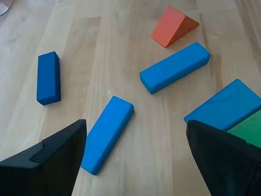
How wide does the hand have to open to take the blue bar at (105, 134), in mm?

Around 28 mm.

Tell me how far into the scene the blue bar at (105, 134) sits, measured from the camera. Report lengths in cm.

Around 16.8 cm.

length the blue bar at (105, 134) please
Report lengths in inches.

Around 2.9 in.

